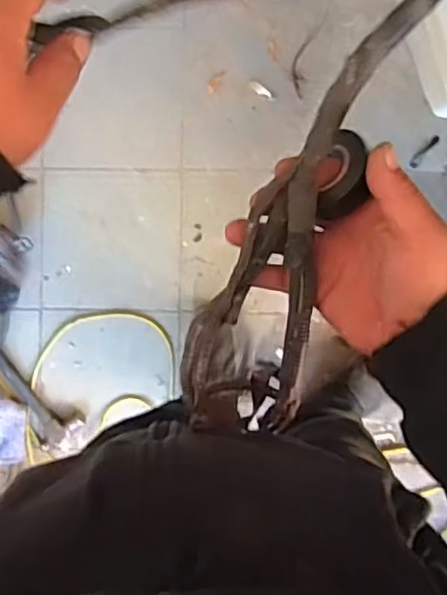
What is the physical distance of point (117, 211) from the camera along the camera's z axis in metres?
1.392

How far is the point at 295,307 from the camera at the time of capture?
1.565ft

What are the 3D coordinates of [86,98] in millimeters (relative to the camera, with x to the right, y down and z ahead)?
(-292, -426, 1335)

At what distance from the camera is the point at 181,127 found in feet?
4.472

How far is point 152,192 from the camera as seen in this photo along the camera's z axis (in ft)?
4.554

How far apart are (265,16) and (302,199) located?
1.016m

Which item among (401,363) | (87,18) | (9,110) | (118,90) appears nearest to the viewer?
(9,110)

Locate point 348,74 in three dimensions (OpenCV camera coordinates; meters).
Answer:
(0.078, -0.141, 0.400)

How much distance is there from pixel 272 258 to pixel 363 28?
3.236 feet

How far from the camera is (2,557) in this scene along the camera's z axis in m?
0.364

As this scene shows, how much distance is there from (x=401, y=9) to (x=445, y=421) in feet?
0.837

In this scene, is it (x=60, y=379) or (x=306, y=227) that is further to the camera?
(x=60, y=379)

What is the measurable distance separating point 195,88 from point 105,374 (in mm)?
640

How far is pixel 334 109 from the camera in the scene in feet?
1.330

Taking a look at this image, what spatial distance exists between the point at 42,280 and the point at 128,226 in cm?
21.5

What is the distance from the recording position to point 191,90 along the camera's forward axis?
134.1 cm

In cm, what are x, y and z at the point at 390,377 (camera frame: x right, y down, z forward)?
(10.7, 4.9, 43.7)

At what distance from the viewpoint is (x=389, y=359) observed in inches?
17.22

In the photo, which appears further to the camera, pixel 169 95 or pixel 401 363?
pixel 169 95

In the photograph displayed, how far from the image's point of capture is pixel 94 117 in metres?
1.345

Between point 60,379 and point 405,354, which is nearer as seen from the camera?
point 405,354

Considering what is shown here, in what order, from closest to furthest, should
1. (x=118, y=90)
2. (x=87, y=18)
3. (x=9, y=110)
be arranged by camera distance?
(x=9, y=110), (x=87, y=18), (x=118, y=90)

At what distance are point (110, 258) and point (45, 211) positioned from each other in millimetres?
172
